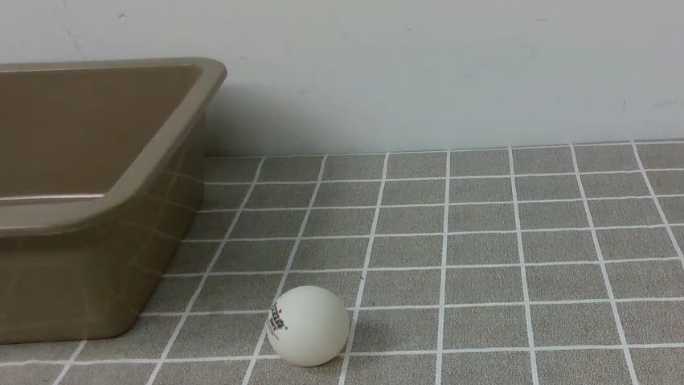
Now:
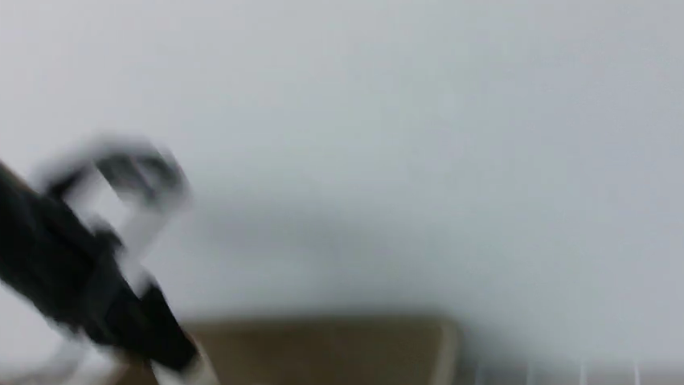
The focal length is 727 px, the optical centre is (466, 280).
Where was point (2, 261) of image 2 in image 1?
moved
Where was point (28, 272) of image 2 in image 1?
moved
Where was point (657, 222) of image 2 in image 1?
out of view
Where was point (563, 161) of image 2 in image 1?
out of view
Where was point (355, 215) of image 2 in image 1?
out of view
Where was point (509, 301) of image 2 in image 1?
[286, 42]
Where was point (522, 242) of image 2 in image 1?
out of view
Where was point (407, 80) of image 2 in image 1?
out of view
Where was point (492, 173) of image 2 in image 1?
out of view
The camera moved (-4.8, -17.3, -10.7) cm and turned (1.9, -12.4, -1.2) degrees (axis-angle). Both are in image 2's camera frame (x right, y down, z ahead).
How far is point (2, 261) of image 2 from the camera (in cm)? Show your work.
In image 1: it moved, so can't triangulate
Depth by eye ≈ 42.9 cm
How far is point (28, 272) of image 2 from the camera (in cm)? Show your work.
In image 1: it moved, so can't triangulate
Depth by eye ≈ 44.0 cm
